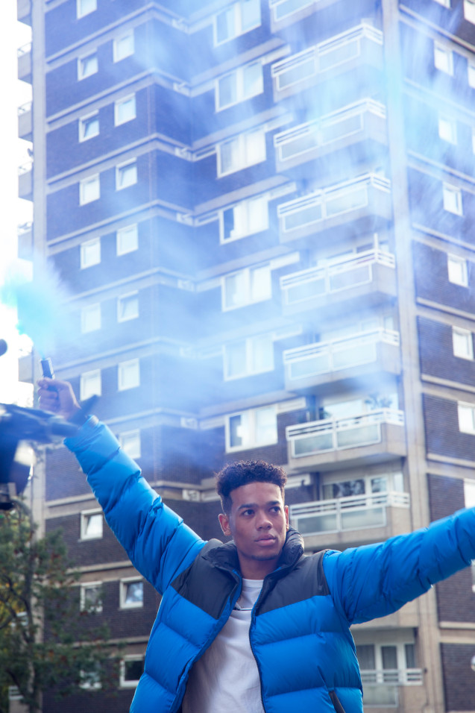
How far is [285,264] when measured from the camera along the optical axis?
31.8m

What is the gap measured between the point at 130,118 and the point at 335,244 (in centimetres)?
909

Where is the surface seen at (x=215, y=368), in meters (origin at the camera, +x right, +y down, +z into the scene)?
(-0.66, 0.38, 32.94)

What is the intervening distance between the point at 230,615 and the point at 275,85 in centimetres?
2928

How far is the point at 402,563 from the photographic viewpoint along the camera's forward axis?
3.57 meters

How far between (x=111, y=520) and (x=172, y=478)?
2794 cm

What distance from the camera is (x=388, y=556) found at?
362 centimetres

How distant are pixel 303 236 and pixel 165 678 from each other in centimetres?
2697

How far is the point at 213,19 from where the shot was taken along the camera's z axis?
35.0m

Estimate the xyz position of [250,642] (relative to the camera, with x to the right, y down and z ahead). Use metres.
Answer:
(0.04, 1.00, 3.77)

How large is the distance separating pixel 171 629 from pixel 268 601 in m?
0.39

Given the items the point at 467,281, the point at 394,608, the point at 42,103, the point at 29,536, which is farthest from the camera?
the point at 42,103

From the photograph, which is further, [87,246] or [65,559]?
[87,246]

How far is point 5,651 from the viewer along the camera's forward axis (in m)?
24.0

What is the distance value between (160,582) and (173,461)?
92.4 ft

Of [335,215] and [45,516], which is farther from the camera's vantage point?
[45,516]

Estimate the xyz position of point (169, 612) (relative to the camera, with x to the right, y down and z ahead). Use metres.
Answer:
(-0.25, 0.94, 3.96)

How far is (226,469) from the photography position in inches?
164

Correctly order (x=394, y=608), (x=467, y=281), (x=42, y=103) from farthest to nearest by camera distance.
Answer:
(x=42, y=103)
(x=467, y=281)
(x=394, y=608)

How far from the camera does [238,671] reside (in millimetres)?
3771

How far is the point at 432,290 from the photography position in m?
30.1

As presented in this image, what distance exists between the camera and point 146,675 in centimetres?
393

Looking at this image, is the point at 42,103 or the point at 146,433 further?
the point at 42,103
